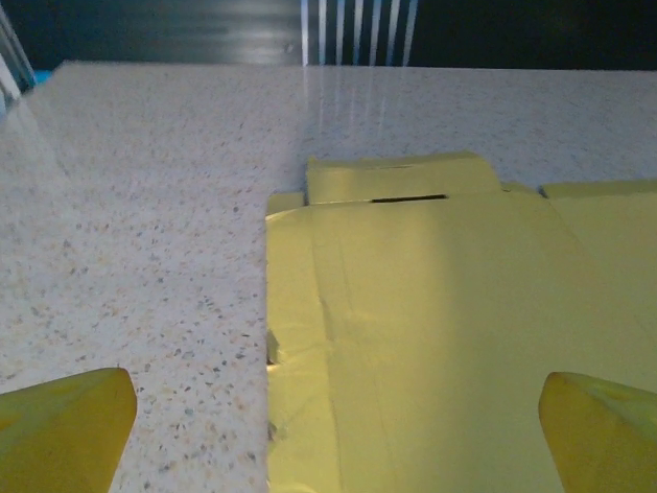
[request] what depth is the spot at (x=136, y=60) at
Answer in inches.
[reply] 17.3 inches
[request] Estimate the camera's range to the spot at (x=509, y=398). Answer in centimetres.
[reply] 18.4 centimetres
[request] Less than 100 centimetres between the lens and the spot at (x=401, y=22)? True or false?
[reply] true
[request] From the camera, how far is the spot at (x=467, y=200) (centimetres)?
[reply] 28.4 centimetres
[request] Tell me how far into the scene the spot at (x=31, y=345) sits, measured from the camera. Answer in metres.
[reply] 0.198 metres
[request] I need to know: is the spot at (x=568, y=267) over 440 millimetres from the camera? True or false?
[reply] false
